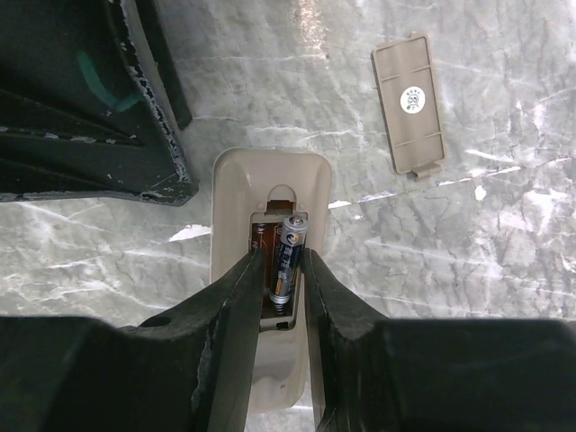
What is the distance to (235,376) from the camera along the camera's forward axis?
9.6 cm

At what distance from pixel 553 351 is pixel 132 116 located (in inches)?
3.63

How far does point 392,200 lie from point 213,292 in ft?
0.341

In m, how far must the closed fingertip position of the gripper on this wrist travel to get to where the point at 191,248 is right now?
0.049

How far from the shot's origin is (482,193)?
6.78 inches

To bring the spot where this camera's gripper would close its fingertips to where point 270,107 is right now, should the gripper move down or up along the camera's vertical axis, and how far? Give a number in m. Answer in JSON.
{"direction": "up", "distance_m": 0.064}

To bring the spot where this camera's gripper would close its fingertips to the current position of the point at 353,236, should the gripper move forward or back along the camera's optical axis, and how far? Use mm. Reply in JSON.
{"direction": "forward", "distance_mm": 25}

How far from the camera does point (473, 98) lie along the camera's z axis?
6.20 inches

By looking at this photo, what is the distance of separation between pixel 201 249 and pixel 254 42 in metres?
0.095

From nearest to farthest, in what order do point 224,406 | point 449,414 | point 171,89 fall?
point 449,414 < point 224,406 < point 171,89

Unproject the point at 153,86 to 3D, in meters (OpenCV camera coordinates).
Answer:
(-0.031, -0.028, 0.078)

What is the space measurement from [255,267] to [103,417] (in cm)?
9.3

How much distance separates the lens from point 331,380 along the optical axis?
55mm

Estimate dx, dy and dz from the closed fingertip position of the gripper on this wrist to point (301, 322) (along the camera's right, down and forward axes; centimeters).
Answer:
(0.8, 3.1, 1.2)

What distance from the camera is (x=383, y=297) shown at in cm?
18.6

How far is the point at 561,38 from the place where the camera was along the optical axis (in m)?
0.152

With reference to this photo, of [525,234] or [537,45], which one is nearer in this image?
[537,45]

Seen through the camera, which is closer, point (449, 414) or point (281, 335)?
point (449, 414)

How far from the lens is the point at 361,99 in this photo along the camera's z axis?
0.154m

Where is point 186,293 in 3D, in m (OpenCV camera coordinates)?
(-0.054, 0.040, 0.177)

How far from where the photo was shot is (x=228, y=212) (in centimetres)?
14.1

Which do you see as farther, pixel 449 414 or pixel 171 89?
pixel 171 89

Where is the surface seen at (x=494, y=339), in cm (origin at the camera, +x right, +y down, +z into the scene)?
(1.9, 1.2, 3.3)

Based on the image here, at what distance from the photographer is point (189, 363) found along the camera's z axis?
0.056 metres

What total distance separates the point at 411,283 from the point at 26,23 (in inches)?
7.00

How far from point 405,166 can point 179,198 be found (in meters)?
0.101

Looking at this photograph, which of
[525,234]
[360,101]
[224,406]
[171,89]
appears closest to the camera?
[224,406]
